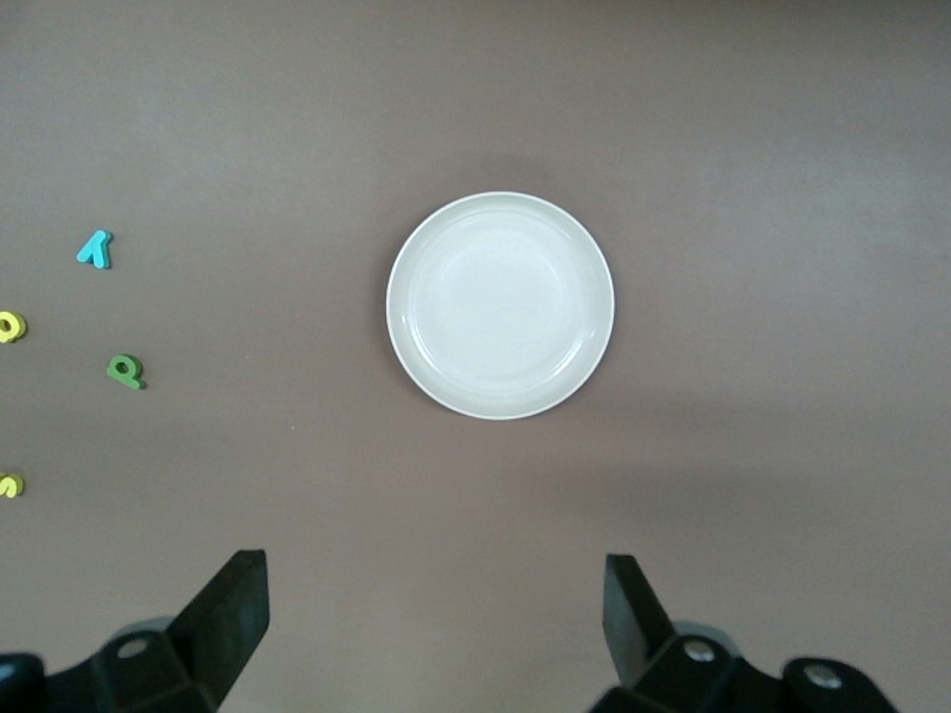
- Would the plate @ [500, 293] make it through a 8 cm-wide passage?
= No
